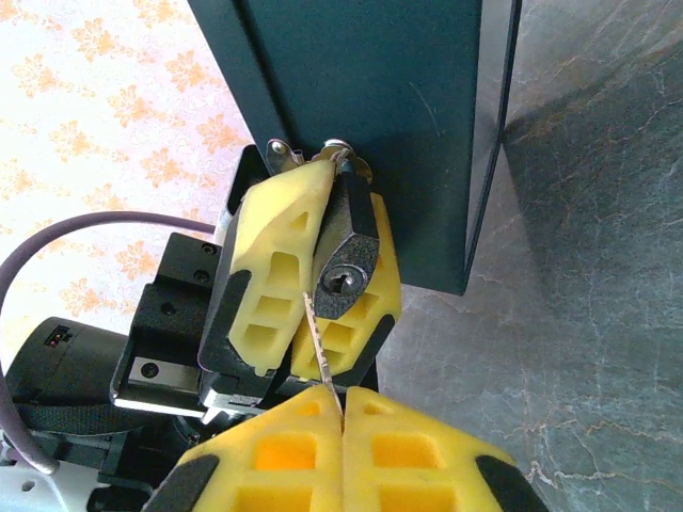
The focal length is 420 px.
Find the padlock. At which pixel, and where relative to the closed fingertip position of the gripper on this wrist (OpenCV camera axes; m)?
[347,267], offset (0.000, -0.032, 0.010)

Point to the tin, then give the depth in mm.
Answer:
(374, 107), 108 mm

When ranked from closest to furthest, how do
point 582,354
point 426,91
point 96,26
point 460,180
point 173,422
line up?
point 426,91, point 460,180, point 582,354, point 173,422, point 96,26

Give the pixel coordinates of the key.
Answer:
[321,358]

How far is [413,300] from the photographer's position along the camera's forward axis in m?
0.32

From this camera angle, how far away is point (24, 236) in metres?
0.58

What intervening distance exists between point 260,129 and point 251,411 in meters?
0.10

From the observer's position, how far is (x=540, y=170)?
20.7cm

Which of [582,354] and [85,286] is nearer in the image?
[582,354]

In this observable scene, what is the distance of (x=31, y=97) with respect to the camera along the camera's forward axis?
0.56m

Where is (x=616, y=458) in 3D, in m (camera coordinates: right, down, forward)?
(0.087, 0.066, 0.132)

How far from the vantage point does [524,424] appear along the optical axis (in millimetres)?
174

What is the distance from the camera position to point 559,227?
7.26 inches

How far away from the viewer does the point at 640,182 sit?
0.15 metres

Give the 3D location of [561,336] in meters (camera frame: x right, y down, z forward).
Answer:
(0.087, 0.034, 0.167)

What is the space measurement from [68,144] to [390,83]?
0.63m

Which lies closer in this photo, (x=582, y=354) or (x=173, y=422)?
(x=582, y=354)

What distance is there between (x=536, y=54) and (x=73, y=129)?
0.60 metres

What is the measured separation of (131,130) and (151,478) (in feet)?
1.69

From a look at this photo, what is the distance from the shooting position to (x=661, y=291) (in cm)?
13.2
